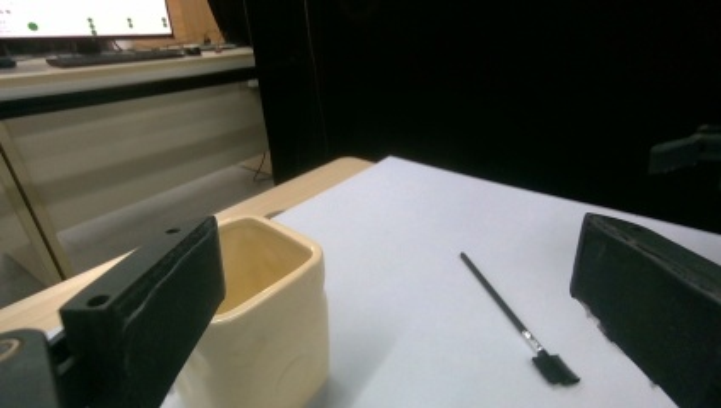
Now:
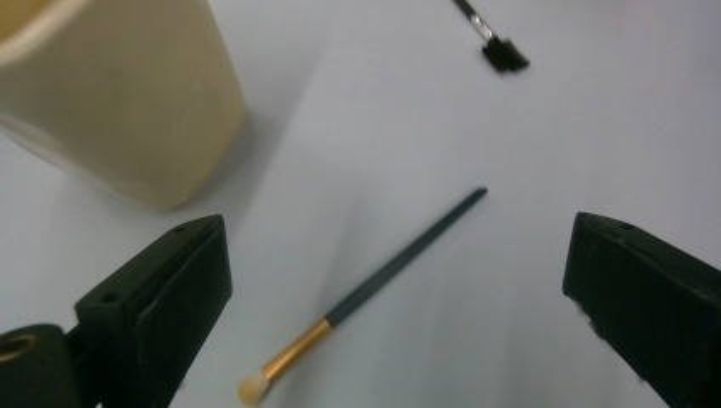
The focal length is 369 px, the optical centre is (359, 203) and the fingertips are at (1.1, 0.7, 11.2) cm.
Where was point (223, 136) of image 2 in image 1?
[305, 394]
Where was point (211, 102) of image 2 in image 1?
[306, 364]
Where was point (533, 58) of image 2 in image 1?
[582, 375]
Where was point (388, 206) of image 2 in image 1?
out of view
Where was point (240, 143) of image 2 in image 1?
[316, 402]
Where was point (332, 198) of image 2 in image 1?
out of view
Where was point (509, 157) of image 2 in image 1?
out of view
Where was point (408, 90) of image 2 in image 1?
[464, 386]
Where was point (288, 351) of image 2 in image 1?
out of view
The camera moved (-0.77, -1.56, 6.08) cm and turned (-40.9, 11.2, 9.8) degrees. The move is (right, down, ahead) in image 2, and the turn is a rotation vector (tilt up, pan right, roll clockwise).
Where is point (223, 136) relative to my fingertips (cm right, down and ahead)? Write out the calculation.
Match in image 1: (305, 394)
Lens distortion: small
Without the rotation = (305, 394) rotated by (40.9, -11.2, -9.8) degrees = (244, 129)
Parallax in x = 244 - 223 = 21 px
Pixels from centre = 244 - 359 = -115 px
Depth = (focal length * move right - pixels from centre * move ahead) / parallax = (369 * (-0.77) - (-115) * 6.08) / 21 = (-284.13 - (-699.2)) / 21 = 415.07 / 21 = 19.8 cm
Right of the camera = (x - centre x) * depth / focal length = (223 - 359) * 19.8 / 369 = -7.3 cm
Down from the camera = (y - centre y) * depth / focal length = (136 - 203) * 19.8 / 369 = -3.6 cm
Offset = (right, down, depth) - fingertips = (-7.3, -3.6, 19.8) - (1.1, 0.7, 11.2) = (-8.4, -4.3, 8.6) cm
Is that point where the fingertips would close? no
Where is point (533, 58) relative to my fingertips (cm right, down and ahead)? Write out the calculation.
Match in image 1: (582, 375)
Lens distortion: small
Without the rotation = (582, 375) rotated by (40.9, -11.2, -9.8) degrees = (488, 65)
Parallax in x = 488 - 533 = -45 px
Pixels from centre = 488 - 359 = 129 px
Depth = (focal length * move right - pixels from centre * move ahead) / parallax = (369 * (-0.77) - 129 * 6.08) / (-45) = (-284.13 - 784.32) / (-45) = -1068.45 / (-45) = 23.7 cm
Right of the camera = (x - centre x) * depth / focal length = (533 - 359) * 23.7 / 369 = 11.2 cm
Down from the camera = (y - centre y) * depth / focal length = (58 - 203) * 23.7 / 369 = -9.3 cm
Offset = (right, down, depth) - fingertips = (11.2, -9.3, 23.7) - (1.1, 0.7, 11.2) = (10.1, -10.0, 12.5) cm
Is that point where the fingertips would close? no
